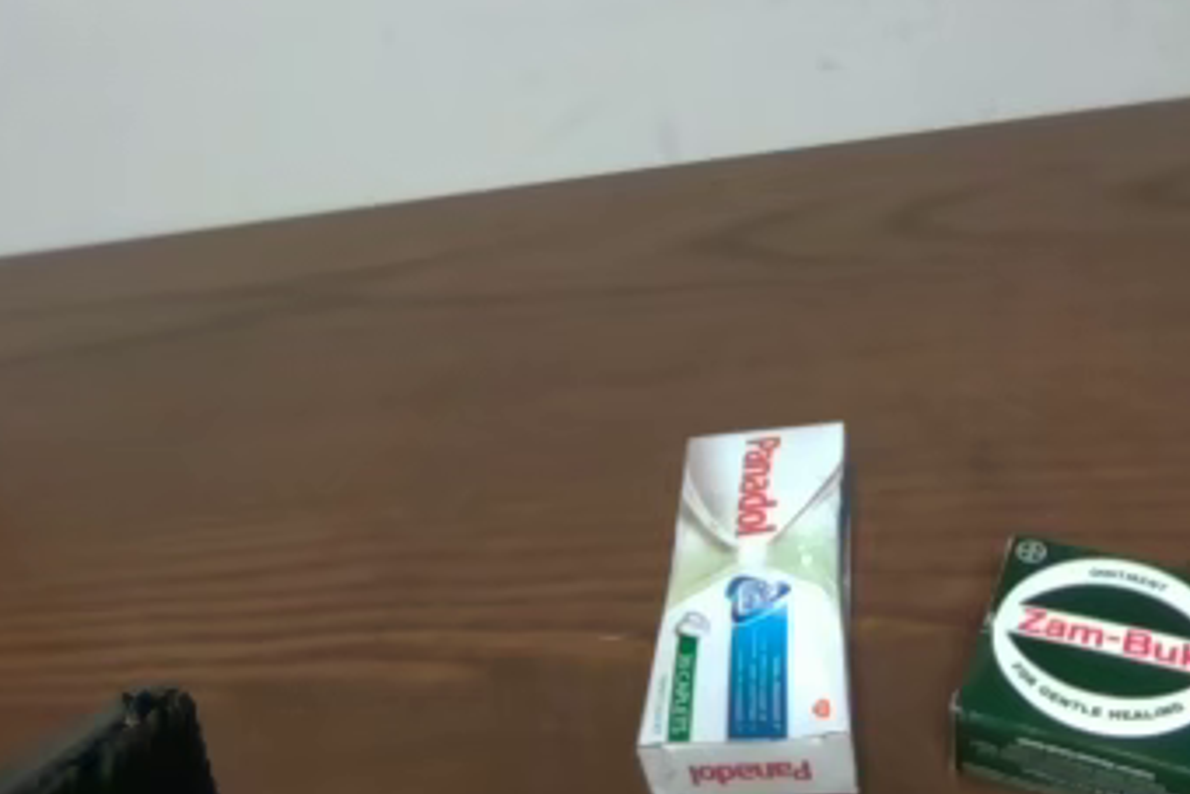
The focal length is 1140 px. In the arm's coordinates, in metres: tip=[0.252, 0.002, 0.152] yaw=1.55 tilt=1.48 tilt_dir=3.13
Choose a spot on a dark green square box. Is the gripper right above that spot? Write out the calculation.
Dark green square box: pixel (1104, 697)
Where the gripper would land: below the image
Offset right in the image ≈ 0.073 m
Offset up in the image ≈ 0.116 m
Image right, in the arm's axes = (cos(yaw), sin(yaw)) = (cos(1.55), sin(1.55)) = (0.021, 1.000)
Image up, in the arm's axes = (-sin(yaw), cos(yaw)) = (-1.000, 0.021)
Move = offset right × image right + offset up × image up = 0.073 × (0.021, 1.000) + 0.116 × (-1.000, 0.021) = (-0.114, 0.075) m
New position = tip + move = (0.252, 0.002) + (-0.114, 0.075) = (0.138, 0.077) m
Distance to move = √((-0.114)² + 0.075²) = 0.136 m
Lined up (within 0.02 m)? 0.136 ≥ 0.02, so no
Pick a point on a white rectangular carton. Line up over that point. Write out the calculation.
White rectangular carton: pixel (747, 718)
Where the gripper would land: below the image
Offset right in the image ≈ -0.009 m
Offset up in the image ≈ 0.119 m
Image right, in the arm's axes = (cos(yaw), sin(yaw)) = (cos(1.55), sin(1.55)) = (0.021, 1.000)
Image up, in the arm's axes = (-sin(yaw), cos(yaw)) = (-1.000, 0.021)
Move = offset right × image right + offset up × image up = -0.009 × (0.021, 1.000) + 0.119 × (-1.000, 0.021) = (-0.119, -0.007) m
New position = tip + move = (0.252, 0.002) + (-0.119, -0.007) = (0.133, -0.005) m
Distance to move = √((-0.119)² + (-0.007)²) = 0.119 m
Lined up before moving (within 0.02 m)? 0.119 ≥ 0.02, so no
